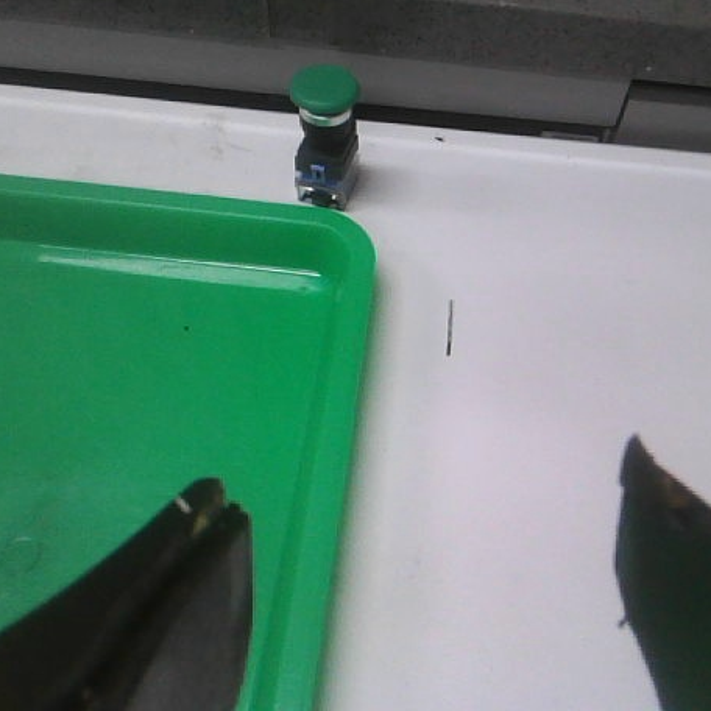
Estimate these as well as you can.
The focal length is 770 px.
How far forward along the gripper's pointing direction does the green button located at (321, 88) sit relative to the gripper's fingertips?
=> Roughly 33.6 cm ahead of the tips.
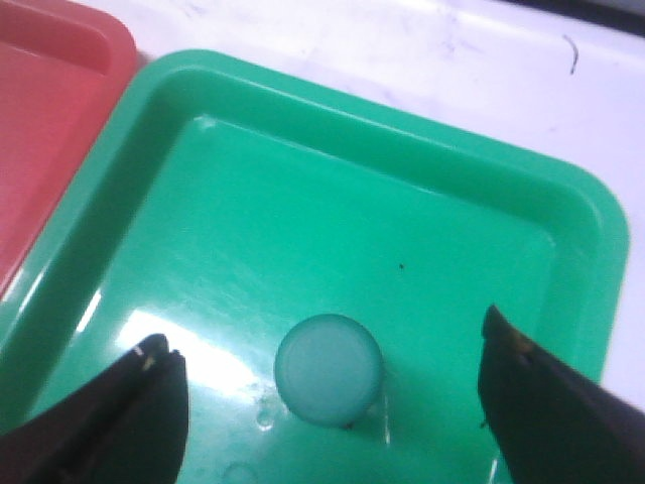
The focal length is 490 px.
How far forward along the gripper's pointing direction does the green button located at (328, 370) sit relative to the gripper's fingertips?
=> Roughly 4.4 cm ahead of the tips.
